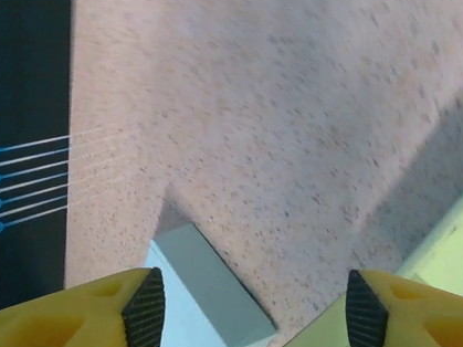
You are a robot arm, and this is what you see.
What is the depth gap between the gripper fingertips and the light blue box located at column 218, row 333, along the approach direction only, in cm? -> 12.7cm.
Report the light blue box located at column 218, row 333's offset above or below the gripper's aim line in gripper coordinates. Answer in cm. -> 17.6cm down.
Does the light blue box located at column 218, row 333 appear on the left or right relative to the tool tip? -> Left.
